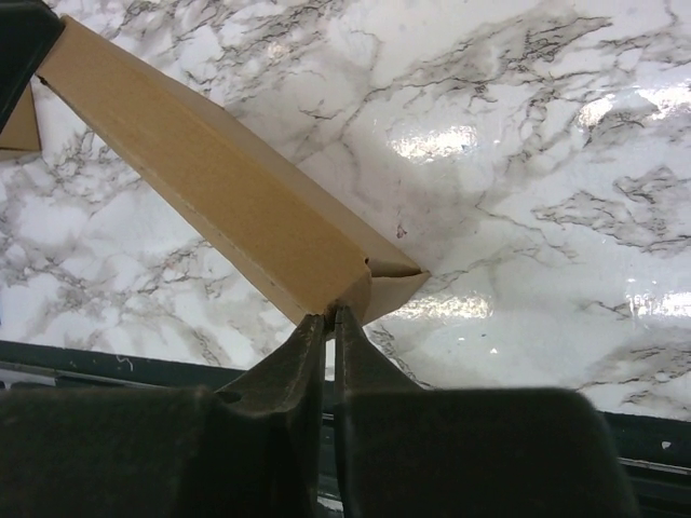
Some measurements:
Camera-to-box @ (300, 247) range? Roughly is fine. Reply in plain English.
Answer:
I'd say 156 mm.
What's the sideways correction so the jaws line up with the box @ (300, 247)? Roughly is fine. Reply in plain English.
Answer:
From here, 11 mm to the left.
